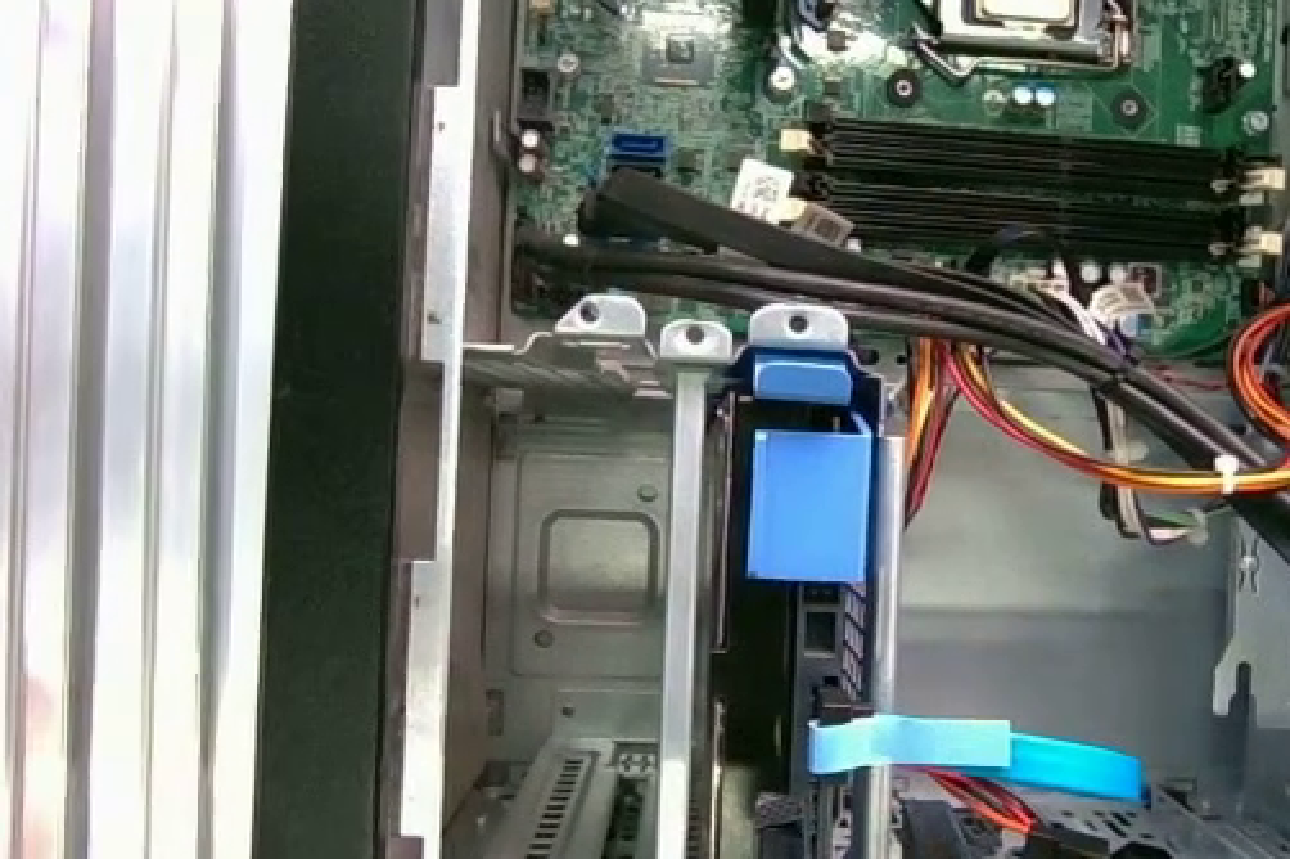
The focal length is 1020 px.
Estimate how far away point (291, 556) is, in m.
0.153
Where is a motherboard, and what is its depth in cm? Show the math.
Location: (964, 29)
Edges: (518, 74), (1273, 81)
Apparent size = √((1273 - 518)² + (81 - 74)²) = 755 px
Actual size ≈ 24.5 cm
Distance = focal length · actual size / apparent size = 1020 · 24.5 / 755 = 33.1 cm
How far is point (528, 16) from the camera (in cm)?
31.2
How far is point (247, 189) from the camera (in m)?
0.320
